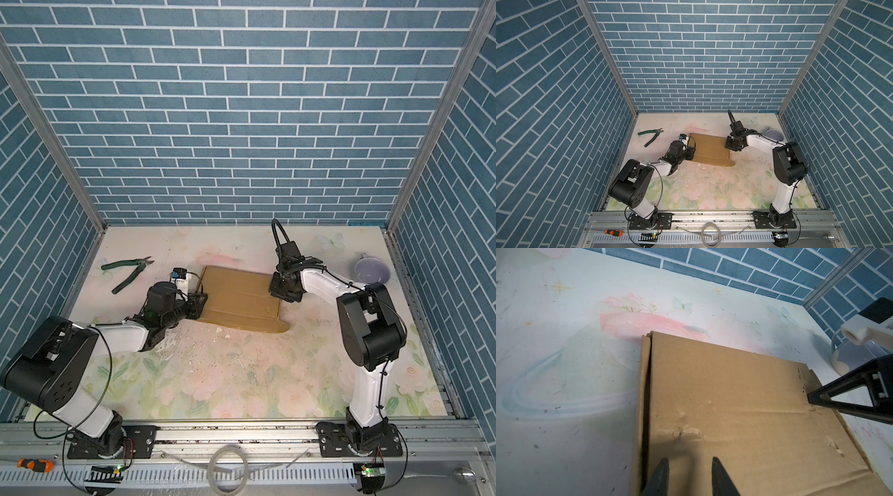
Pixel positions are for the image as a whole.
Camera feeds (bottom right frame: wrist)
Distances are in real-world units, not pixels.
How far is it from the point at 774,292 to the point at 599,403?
2.188ft

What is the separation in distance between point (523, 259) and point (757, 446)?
0.395 meters

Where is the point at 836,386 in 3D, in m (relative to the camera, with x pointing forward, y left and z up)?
(0.190, -0.202, -0.003)

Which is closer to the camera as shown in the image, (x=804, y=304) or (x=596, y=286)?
(x=596, y=286)

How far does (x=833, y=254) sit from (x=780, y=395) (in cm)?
61.6

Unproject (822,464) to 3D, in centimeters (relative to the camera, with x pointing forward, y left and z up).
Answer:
(16.7, -16.1, -9.1)

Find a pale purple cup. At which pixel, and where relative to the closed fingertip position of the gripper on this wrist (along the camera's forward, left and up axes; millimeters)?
[848,355], offset (273, -421, 121)

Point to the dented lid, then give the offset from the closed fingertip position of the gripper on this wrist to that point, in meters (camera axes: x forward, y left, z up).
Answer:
(743, 408), offset (0.064, -0.062, 0.024)

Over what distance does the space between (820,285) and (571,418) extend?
87.4 cm

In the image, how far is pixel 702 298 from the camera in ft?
1.086

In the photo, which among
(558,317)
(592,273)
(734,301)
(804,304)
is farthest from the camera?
(804,304)

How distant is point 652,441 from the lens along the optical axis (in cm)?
11.6

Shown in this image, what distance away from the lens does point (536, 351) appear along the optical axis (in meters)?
0.152

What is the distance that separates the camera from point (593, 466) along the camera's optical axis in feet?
0.411

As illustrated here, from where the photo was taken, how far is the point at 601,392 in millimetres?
156

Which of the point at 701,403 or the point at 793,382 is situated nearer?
the point at 701,403

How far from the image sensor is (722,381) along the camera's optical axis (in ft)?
0.538

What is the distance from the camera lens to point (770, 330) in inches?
14.79

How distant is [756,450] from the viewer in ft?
0.468
